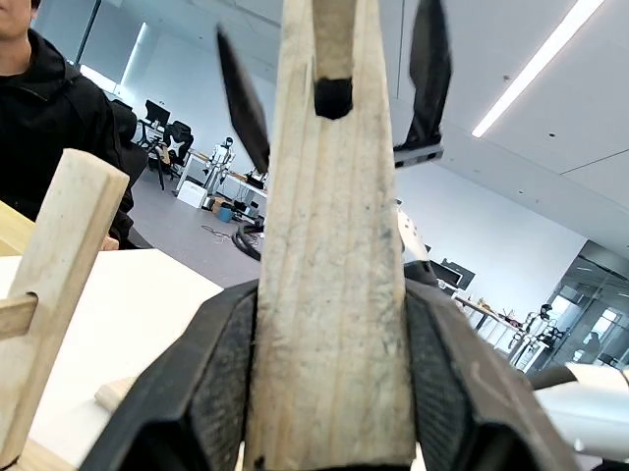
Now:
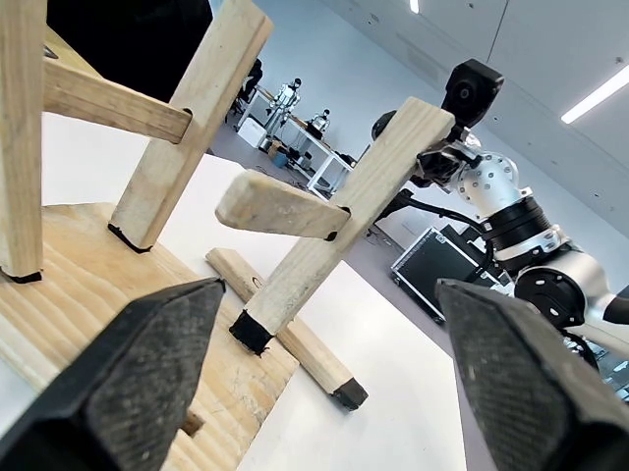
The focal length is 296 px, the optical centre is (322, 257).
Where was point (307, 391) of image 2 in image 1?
out of view
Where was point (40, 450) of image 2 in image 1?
on the gripper
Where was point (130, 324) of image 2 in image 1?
on the gripper
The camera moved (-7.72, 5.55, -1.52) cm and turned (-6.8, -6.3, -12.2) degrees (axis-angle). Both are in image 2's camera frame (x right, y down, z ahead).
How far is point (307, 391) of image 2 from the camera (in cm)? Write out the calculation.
Match in image 1: out of view, so can't triangulate
Depth by eye ≈ 29.6 cm
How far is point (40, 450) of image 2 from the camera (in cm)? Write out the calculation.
Match in image 1: it moves with the camera, so can't triangulate
Depth by eye ≈ 4.4 cm
